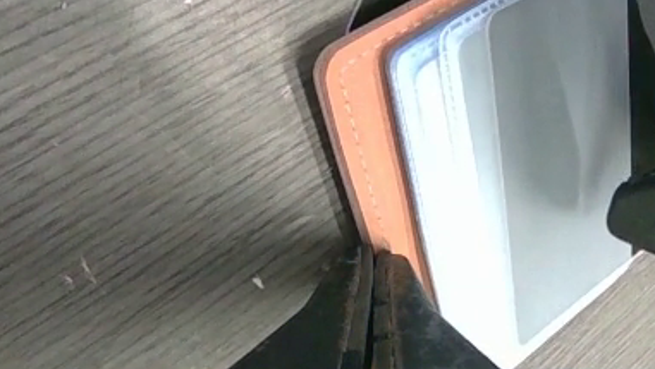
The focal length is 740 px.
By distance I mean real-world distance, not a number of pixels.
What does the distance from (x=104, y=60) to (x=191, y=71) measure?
0.045ft

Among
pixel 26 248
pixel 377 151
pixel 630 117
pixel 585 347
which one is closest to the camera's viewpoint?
pixel 26 248

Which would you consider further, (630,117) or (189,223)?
(630,117)

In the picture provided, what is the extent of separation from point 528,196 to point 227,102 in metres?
0.074

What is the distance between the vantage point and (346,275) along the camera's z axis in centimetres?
12.6

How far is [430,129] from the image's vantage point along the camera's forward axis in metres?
0.139

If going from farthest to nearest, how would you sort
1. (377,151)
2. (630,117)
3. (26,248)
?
(630,117) → (377,151) → (26,248)

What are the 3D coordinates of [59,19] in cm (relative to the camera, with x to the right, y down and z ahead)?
(-3.7, -2.3, 10.5)

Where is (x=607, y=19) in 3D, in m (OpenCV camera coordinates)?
(0.061, -0.036, 0.157)

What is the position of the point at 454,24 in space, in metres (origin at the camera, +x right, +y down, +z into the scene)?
(0.023, -0.029, 0.134)

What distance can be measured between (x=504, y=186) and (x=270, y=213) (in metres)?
0.052

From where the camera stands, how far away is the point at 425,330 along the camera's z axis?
98 millimetres

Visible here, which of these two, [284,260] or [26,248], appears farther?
[284,260]

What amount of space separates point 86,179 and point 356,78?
4.7 centimetres

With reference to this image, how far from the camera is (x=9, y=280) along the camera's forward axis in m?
0.114

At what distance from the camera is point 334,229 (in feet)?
0.480

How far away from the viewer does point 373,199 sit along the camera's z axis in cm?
14.1

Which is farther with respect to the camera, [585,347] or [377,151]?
[585,347]

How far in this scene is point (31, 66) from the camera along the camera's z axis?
0.105 metres

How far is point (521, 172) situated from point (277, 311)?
6.0 cm

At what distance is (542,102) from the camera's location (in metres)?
0.154

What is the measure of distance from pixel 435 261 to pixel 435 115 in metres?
0.032

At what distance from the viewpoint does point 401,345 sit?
0.092m
